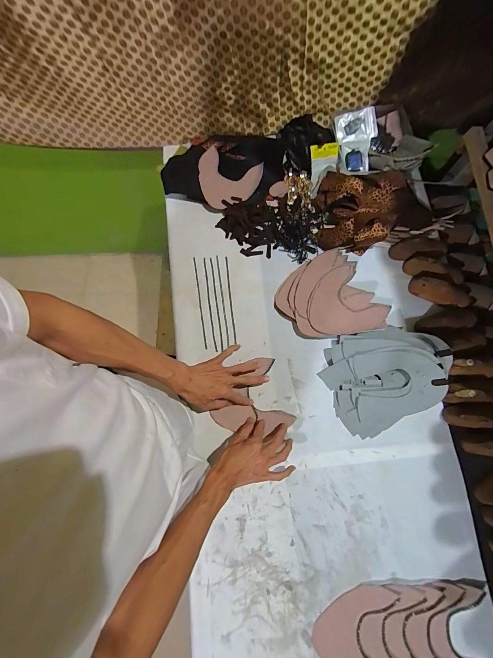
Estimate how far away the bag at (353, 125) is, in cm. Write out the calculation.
Edges: (334, 129), (377, 123)
Actual size ≈ 10.9 cm
Apparent size = √((377 − 334)² + (129 − 123)²) = 43 px
Focal length ≈ 280 px
Depth = focal length × actual size ÷ apparent size = 280 × 10.9 ÷ 43 = 71.0 cm
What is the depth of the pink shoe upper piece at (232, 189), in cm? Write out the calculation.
Edges: (198, 176), (262, 176)
Actual size ≈ 16.6 cm
Apparent size = 262 − 198 = 64 px
Depth = focal length × actual size ÷ apparent size = 280 × 16.6 ÷ 64 = 72.6 cm
